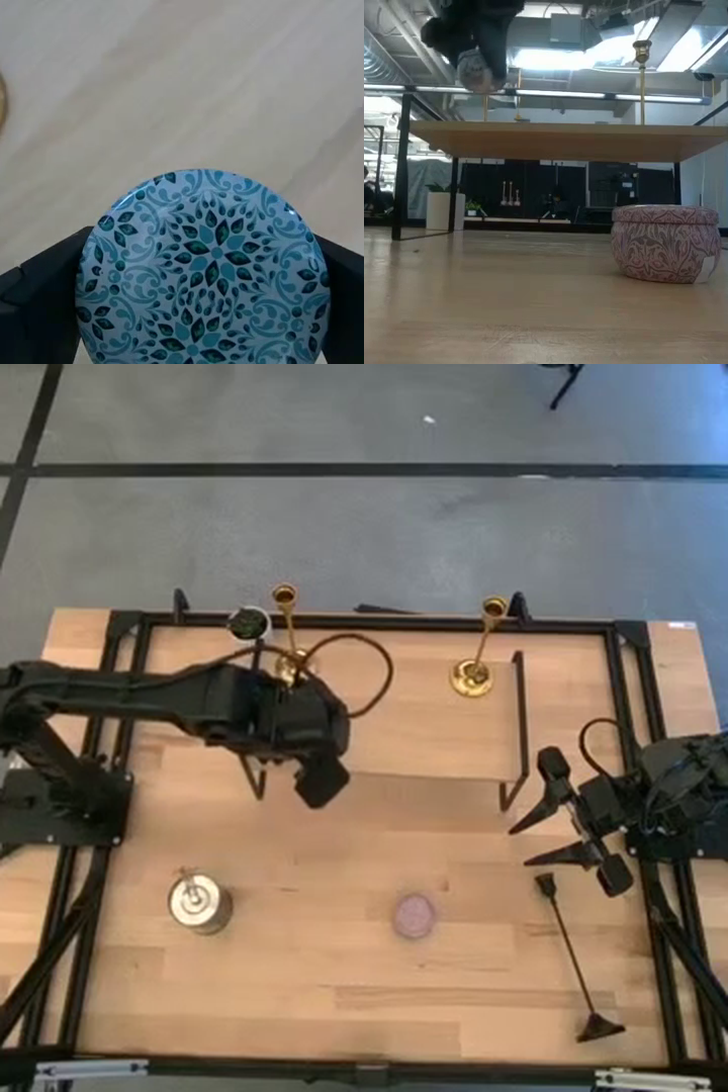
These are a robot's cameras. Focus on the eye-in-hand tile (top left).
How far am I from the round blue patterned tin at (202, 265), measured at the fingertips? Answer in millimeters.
30 mm
